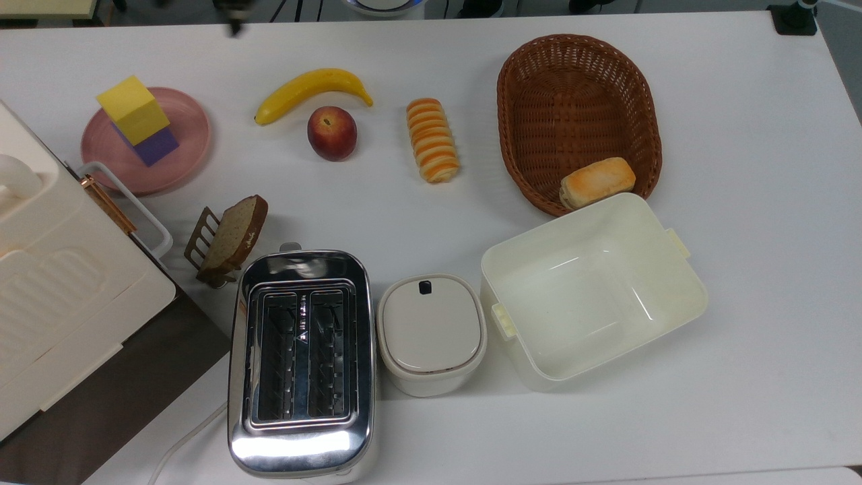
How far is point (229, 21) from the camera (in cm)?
60.8
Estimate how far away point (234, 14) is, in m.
0.60
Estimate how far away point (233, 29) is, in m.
0.62
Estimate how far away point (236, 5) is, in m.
0.59
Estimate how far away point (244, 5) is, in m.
0.58
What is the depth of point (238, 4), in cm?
57.9
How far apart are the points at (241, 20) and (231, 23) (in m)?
0.01
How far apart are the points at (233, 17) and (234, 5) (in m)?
0.02
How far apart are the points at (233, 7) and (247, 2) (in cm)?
2.3
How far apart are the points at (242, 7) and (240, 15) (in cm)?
2.9
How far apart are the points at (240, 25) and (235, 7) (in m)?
0.03
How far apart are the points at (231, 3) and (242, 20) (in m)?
0.03
